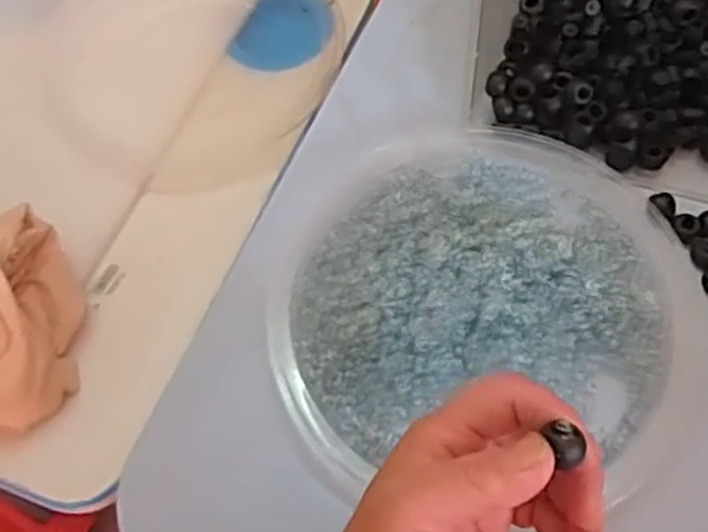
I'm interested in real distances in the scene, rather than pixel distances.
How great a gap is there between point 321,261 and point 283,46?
273 mm

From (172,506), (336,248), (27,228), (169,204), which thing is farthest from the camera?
(169,204)

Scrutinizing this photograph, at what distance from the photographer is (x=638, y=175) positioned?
1.656 ft

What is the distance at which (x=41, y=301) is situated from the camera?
21.44 inches

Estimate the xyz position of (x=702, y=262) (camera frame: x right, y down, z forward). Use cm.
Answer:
(20.2, -0.2, 47.3)

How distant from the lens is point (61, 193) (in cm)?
60.7

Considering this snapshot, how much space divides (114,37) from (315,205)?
0.27 metres

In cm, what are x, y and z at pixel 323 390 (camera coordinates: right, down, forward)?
(-1.6, 6.6, 44.7)

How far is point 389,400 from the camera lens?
442mm

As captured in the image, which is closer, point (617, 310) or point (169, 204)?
point (617, 310)

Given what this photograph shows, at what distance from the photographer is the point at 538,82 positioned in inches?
19.84

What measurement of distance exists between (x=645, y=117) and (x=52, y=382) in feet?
1.33

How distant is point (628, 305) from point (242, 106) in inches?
12.88

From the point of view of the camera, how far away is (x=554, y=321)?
449 millimetres

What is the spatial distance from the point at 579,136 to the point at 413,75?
12.9 cm

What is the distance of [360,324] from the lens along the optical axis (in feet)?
1.46

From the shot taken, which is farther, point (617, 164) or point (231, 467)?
point (617, 164)

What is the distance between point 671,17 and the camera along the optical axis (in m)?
0.49

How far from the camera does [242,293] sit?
474 mm

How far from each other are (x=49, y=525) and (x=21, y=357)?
0.60 m

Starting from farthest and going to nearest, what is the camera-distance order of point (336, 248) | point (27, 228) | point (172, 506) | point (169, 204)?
point (169, 204), point (27, 228), point (336, 248), point (172, 506)

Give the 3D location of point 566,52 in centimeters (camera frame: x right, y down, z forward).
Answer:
(13.6, -13.7, 51.4)

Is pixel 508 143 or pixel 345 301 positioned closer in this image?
pixel 345 301
